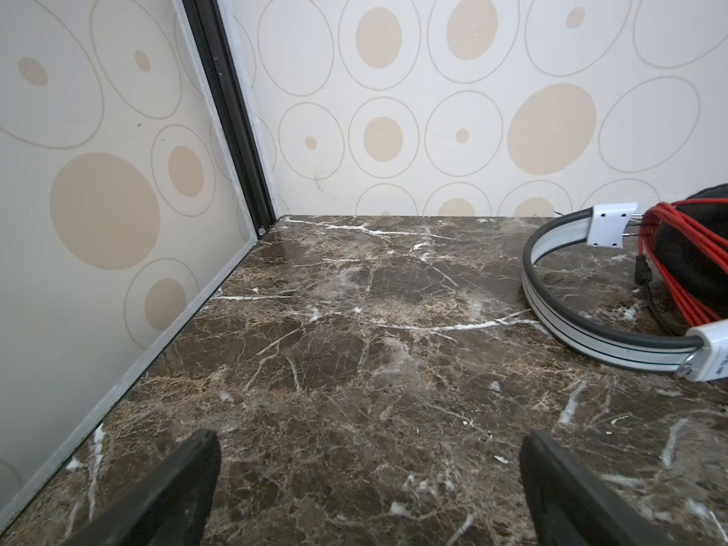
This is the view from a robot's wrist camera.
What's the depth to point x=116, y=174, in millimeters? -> I'd say 306 mm.
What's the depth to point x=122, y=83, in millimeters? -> I'd say 310 mm.
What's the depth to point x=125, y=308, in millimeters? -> I'd say 320 mm.
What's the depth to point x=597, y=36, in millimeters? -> I'd say 340 mm.
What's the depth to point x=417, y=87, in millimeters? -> I'd say 400 mm.
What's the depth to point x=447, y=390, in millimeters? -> I'd say 227 mm.
